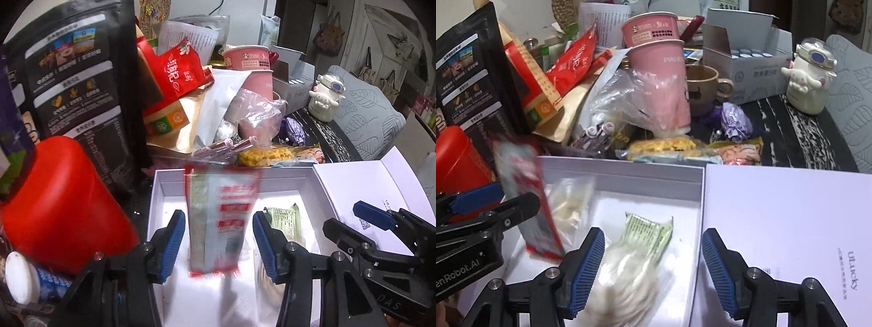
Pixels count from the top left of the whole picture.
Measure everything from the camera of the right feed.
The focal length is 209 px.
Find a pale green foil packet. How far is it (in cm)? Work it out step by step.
Location: (648, 233)
Edge pixels: (623, 236), (669, 242)
Span in pixels = sqrt((669 - 623)^2 + (242 - 236)^2) = 46 px
Actual span: about 4.8 cm
Distance from the camera = focal length * actual span / span in pixels = 209 * 4.8 / 46 = 21.8 cm
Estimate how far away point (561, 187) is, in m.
0.246
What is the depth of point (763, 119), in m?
0.343
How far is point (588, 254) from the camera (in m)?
0.092
